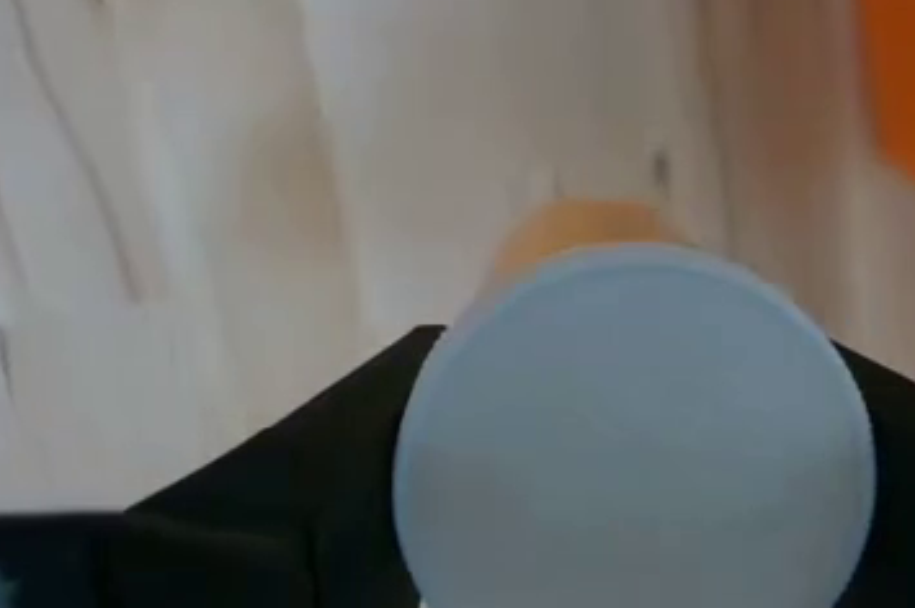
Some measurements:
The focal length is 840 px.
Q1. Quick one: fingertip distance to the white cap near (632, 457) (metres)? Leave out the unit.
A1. 0.034

